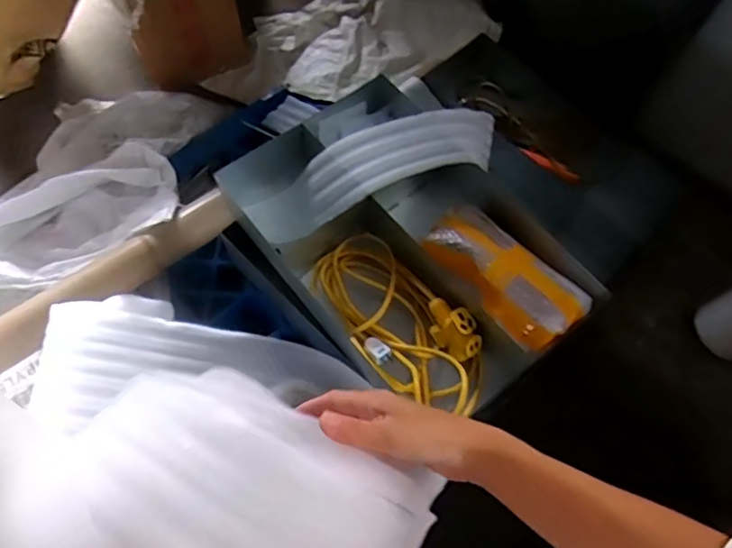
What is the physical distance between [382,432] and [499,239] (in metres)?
0.69

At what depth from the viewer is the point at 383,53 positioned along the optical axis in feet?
5.33

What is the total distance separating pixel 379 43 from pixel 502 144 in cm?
57.7

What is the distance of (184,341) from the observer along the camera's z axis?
0.99m

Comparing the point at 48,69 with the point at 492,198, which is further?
the point at 48,69

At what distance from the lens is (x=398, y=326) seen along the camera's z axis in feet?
3.27

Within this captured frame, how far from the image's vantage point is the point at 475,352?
95.2 cm

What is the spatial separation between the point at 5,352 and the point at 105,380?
268 millimetres

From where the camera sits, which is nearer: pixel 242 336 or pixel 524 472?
pixel 524 472

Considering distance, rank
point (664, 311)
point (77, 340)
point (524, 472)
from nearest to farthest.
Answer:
point (524, 472)
point (77, 340)
point (664, 311)

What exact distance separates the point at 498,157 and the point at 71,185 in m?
0.98

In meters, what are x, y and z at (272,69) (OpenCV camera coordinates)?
(-0.280, -0.613, 1.718)

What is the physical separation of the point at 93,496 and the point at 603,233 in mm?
1191

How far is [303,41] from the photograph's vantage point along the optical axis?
1.67 m

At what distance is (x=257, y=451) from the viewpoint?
40.8 centimetres

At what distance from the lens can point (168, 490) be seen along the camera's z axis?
40.1cm

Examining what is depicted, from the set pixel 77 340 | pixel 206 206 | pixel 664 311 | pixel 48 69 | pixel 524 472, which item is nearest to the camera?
pixel 524 472

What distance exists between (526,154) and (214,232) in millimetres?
690

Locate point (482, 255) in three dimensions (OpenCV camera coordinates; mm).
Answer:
(196, -31, 962)

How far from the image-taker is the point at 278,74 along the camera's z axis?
170.7 centimetres

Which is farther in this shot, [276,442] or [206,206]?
[206,206]

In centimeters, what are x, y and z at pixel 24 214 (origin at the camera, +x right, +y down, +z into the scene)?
(-76.7, -13.3, 128.5)

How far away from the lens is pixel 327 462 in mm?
409
